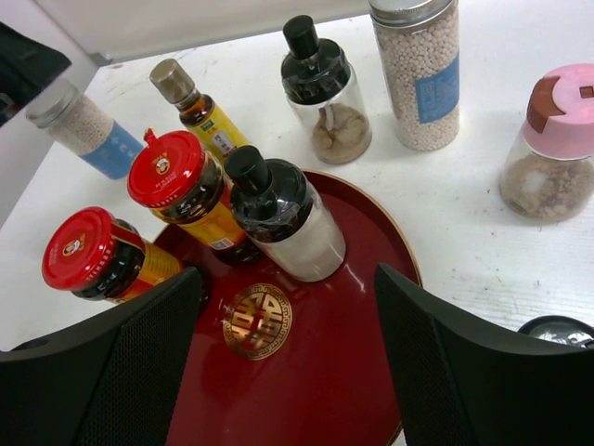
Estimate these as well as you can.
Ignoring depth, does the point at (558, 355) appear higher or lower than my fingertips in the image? In the image, the point at (558, 355) appears lower than the fingertips.
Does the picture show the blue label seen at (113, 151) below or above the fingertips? The blue label seen at (113, 151) appears above the fingertips in the picture.
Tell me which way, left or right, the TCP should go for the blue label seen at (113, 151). Going by the photo, left.
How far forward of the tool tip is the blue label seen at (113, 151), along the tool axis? Still 256 mm.
